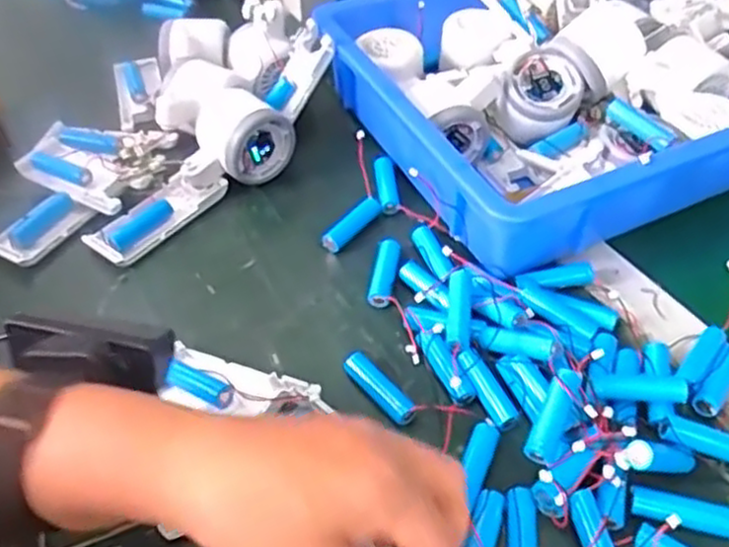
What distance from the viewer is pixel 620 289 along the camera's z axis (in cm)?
46.7

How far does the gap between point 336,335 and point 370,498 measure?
0.187m

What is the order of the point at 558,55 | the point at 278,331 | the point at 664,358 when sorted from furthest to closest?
the point at 558,55
the point at 278,331
the point at 664,358

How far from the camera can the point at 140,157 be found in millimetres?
543

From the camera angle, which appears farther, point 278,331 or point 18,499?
point 278,331

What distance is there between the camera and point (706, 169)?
468 mm

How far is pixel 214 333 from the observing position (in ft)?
1.477

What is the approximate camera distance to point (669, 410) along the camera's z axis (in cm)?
39.1

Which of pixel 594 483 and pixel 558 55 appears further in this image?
pixel 558 55

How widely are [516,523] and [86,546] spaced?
0.697 ft

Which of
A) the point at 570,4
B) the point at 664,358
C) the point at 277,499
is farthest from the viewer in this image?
the point at 570,4

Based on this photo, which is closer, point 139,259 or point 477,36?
point 139,259

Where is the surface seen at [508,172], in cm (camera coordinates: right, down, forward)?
(10.5, -7.4, 52.2)

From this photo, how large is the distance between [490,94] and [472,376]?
0.723 ft

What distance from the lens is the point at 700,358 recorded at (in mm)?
415

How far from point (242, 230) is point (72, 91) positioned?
15.50 inches

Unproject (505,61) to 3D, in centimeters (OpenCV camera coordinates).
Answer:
(11.1, -16.7, 56.2)

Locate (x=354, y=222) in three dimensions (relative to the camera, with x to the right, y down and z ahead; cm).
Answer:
(-0.7, -3.6, 50.3)

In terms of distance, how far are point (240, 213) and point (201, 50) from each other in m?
0.145

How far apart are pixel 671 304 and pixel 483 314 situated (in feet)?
0.419

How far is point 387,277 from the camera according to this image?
474mm

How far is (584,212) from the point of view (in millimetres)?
439

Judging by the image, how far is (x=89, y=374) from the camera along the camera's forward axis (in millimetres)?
301
